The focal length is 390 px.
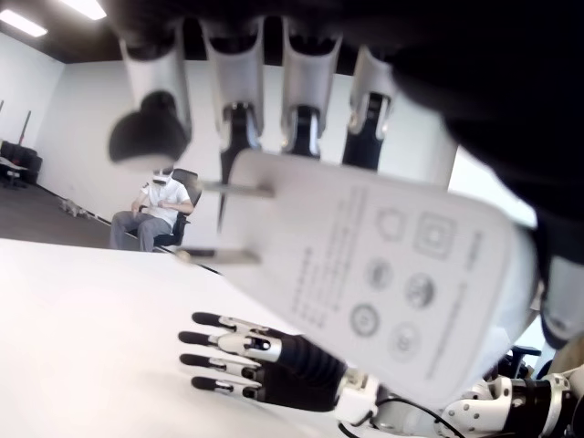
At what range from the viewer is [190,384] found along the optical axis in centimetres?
33.5

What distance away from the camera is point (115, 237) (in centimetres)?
322.7

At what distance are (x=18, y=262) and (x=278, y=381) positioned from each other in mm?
395

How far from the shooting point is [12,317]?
0.911 ft

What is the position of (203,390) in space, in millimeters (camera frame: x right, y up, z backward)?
(-84, -165, -336)

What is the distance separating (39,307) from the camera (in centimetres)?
33.3

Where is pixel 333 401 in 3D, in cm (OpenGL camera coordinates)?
(4.0, -16.6, -31.9)

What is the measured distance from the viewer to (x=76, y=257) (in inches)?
22.94

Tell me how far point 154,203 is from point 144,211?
0.117m

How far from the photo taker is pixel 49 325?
12.15 inches

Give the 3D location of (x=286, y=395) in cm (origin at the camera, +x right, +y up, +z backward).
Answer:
(-0.3, -16.2, -32.5)

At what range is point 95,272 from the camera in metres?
0.557

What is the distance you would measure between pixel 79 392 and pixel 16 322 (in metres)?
0.115

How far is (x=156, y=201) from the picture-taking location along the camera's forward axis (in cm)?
335.1

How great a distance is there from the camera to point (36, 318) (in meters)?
0.304
